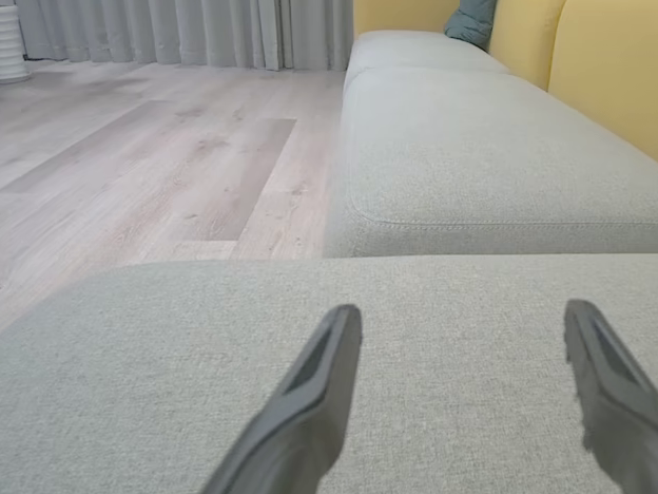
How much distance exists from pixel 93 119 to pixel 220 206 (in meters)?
1.155

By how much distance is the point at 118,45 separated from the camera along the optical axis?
3.790 metres

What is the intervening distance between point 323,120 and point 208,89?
0.900 m

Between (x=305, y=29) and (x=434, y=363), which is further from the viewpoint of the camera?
(x=305, y=29)

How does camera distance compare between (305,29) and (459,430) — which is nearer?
(459,430)

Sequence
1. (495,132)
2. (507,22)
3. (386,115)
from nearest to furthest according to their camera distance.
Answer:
(495,132), (386,115), (507,22)

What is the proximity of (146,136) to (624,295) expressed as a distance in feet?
6.883

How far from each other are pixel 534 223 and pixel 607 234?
101mm

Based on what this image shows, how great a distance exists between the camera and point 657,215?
614 mm

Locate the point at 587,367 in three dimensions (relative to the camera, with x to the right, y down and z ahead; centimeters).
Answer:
(4.4, 2.1, 8.1)

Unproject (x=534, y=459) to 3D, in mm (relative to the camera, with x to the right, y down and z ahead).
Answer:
(103, 109, 243)

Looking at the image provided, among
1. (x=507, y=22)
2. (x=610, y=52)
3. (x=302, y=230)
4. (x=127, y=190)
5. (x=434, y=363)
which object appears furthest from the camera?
(x=507, y=22)

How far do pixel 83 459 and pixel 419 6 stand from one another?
2.759 meters

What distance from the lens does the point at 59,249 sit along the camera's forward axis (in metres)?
1.356

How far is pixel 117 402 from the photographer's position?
1.062ft

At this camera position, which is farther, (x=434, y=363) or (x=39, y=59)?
(x=39, y=59)

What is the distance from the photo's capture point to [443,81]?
129.1 cm

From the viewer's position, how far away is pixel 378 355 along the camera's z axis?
13.12 inches

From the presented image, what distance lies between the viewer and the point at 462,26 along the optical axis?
231.3 centimetres

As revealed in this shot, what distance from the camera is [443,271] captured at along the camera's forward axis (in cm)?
44.1

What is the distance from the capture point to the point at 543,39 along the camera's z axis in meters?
1.578

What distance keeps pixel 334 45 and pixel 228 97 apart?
3.706 ft

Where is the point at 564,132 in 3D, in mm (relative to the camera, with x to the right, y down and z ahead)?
(421, -212, 877)
